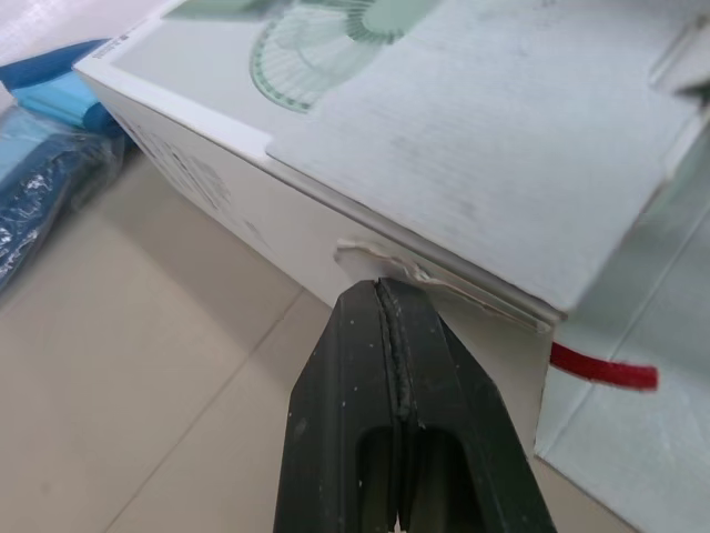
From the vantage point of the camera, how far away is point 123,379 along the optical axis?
191 millimetres

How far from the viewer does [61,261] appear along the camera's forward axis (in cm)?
26.2

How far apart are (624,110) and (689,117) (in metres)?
0.011

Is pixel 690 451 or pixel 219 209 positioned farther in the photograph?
pixel 219 209

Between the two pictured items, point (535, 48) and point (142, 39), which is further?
point (142, 39)

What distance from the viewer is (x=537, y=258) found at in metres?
0.071

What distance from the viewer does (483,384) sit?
0.068m

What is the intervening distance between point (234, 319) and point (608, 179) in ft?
0.513

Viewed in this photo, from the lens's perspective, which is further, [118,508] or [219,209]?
[219,209]

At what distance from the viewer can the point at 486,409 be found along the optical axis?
63 mm

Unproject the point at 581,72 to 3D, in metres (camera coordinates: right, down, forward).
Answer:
(0.048, -0.041, 0.092)

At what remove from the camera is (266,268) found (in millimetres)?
202

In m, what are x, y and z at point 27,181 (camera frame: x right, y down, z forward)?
(-0.195, -0.049, 0.255)

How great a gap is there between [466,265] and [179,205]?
219 mm

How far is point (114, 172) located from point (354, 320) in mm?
272

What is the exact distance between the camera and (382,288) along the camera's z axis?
9.4 cm

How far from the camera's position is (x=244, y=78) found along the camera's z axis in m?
0.145

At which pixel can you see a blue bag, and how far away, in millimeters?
(33, 188), 256 millimeters
